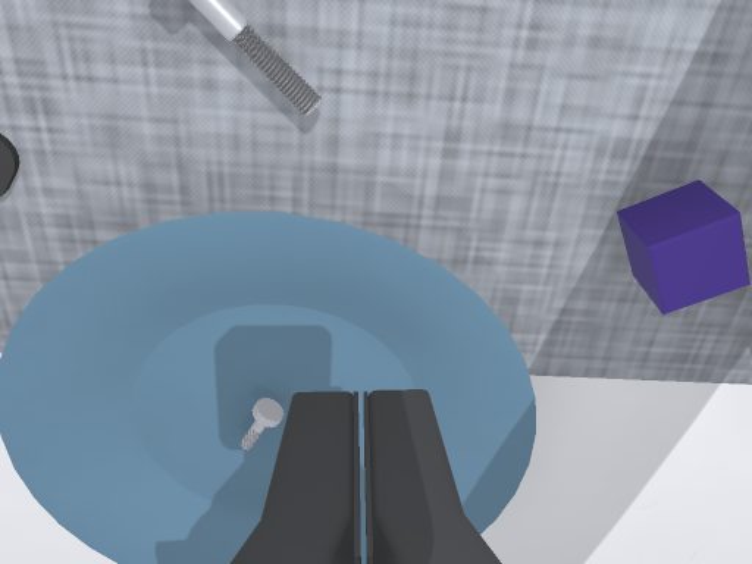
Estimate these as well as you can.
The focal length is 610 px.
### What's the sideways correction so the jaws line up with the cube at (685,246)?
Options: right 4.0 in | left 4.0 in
right 4.0 in

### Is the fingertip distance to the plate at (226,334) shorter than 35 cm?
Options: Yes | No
Yes

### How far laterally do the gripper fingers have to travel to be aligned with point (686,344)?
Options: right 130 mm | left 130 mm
right 130 mm

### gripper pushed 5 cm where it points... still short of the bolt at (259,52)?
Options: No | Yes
Yes

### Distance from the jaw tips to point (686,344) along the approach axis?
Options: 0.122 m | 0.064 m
0.122 m

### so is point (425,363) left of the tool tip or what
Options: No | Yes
No

